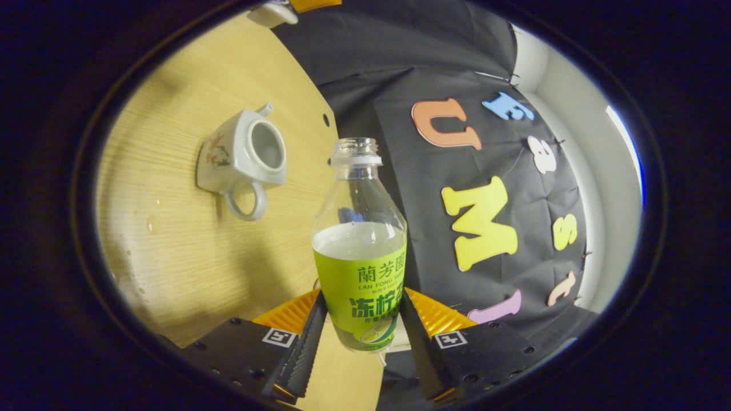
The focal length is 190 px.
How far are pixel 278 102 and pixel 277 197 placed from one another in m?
0.214

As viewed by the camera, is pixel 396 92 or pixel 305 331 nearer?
pixel 305 331

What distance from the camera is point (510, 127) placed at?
703 millimetres

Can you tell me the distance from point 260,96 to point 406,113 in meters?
0.704

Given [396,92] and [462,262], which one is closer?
[462,262]

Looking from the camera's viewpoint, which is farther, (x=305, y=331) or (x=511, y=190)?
(x=511, y=190)

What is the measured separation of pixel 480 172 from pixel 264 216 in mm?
806

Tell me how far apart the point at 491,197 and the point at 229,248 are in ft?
2.775

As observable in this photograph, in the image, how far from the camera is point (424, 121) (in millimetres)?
720

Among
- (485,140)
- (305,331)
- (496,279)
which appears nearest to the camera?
(305,331)

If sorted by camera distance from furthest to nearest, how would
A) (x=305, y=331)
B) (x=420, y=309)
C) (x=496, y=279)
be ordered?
1. (x=496, y=279)
2. (x=420, y=309)
3. (x=305, y=331)

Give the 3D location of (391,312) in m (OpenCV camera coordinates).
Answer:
(0.016, 0.079, 0.107)

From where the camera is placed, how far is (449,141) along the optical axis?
0.702m

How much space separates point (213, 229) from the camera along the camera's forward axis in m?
0.104

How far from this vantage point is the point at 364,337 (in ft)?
0.342

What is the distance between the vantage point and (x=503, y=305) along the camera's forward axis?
0.545m

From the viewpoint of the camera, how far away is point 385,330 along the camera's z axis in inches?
4.27

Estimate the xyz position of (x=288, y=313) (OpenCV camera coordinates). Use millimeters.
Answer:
(-49, 71, 87)

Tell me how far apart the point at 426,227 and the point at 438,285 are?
0.855ft

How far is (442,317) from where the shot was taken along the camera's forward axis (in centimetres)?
8.3

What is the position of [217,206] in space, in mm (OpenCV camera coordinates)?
(-125, -3, 114)

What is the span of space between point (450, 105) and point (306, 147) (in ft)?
2.756

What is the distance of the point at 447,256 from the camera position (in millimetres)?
630
